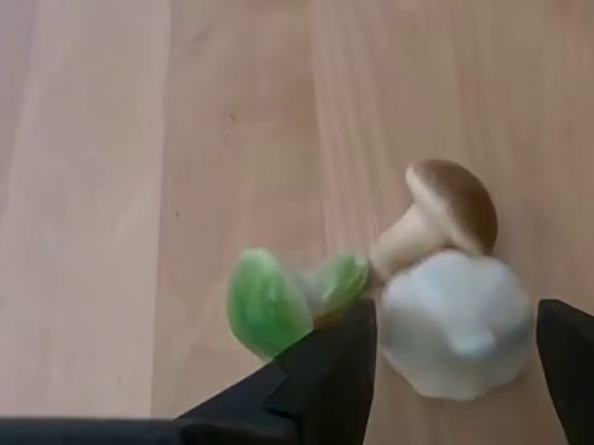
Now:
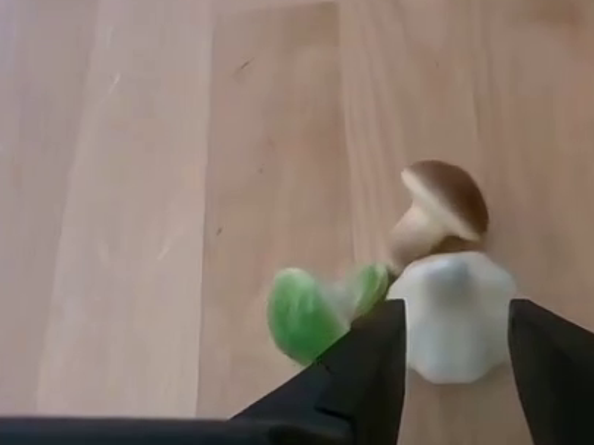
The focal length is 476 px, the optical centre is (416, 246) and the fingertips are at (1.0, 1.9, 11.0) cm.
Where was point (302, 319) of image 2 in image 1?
[263, 307]
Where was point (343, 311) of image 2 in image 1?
[311, 302]
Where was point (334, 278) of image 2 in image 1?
[303, 265]
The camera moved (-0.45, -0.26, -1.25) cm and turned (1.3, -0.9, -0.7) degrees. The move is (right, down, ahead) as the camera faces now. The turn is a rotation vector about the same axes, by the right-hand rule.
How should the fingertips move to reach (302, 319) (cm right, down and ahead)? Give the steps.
Same point in image 1: (263, 307)
Lens distortion: small
Corrected for the turn = (263, 307) rotated by (-1.3, 0.9, 0.7) degrees = (270, 316)
Disparity in x = 270 - 302 = -32 px
Pixels from centre = 270 - 416 = -146 px
Depth = (focal length × move right - pixels from centre × move ahead) / disparity = (476 × (-0.45) - (-146) × (-1.25)) / (-32) = (-214.2 - 182.5) / (-32) = -396.7 / (-32) = 12.4 cm
Right of the camera = (x - centre x) × depth / focal length = (302 - 416) × 12.4 / 476 = -3.0 cm
Down from the camera = (y - centre y) × depth / focal length = (319 - 246) × 12.4 / 476 = 1.9 cm
From the fingertips = (right, down, depth) - fingertips = (-3.0, 1.9, 12.4) - (1.0, 1.9, 11.0) = (-4.0, 0.0, 1.4) cm
Is that point where the fingertips would close? maybe
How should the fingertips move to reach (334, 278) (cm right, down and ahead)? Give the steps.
Same point in image 1: (303, 265)
Lens distortion: small
Corrected for the turn = (303, 265) rotated by (-1.3, 0.9, 0.7) degrees = (310, 274)
Disparity in x = 310 - 334 = -24 px
Pixels from centre = 310 - 416 = -106 px
Depth = (focal length × move right - pixels from centre × move ahead) / disparity = (476 × (-0.45) - (-106) × (-1.25)) / (-24) = (-214.2 - 132.5) / (-24) = -346.7 / (-24) = 14.4 cm
Right of the camera = (x - centre x) × depth / focal length = (334 - 416) × 14.4 / 476 = -2.5 cm
Down from the camera = (y - centre y) × depth / focal length = (278 - 246) × 14.4 / 476 = 1.0 cm
From the fingertips = (right, down, depth) - fingertips = (-2.5, 1.0, 14.4) - (1.0, 1.9, 11.0) = (-3.5, -0.9, 3.4) cm
Is that point where the fingertips would close? no
